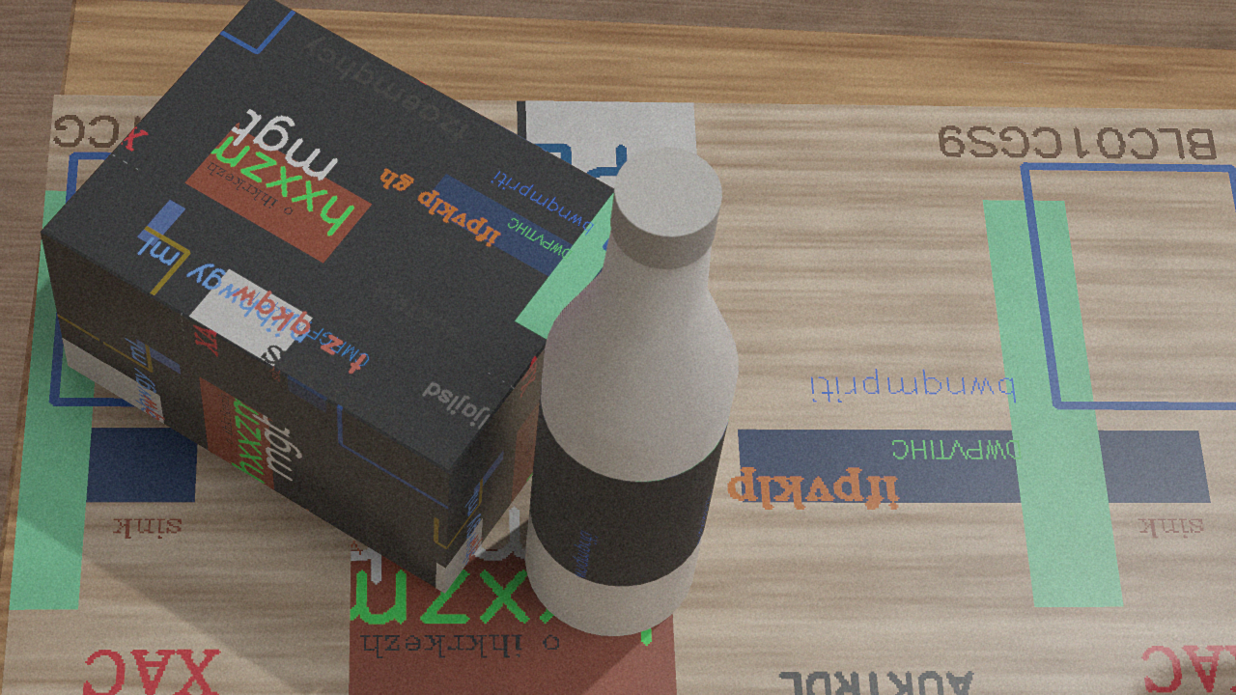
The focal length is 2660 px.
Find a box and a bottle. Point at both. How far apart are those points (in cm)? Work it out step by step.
Box: pixel (331, 283), depth ≈ 88.1 cm
Bottle: pixel (633, 408), depth ≈ 79.5 cm
Offset in the image plane ≈ 10.7 cm
Depth offset = 88.1 - 79.5 = 8.6 cm
Straight-line distance = sqrt(offset in the image plane^2 + depth offset^2) = sqrt(10.7^2 + 8.6^2) = 13.7 cm
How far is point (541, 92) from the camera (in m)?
1.039
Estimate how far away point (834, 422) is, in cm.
97.2
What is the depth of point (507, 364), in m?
0.870
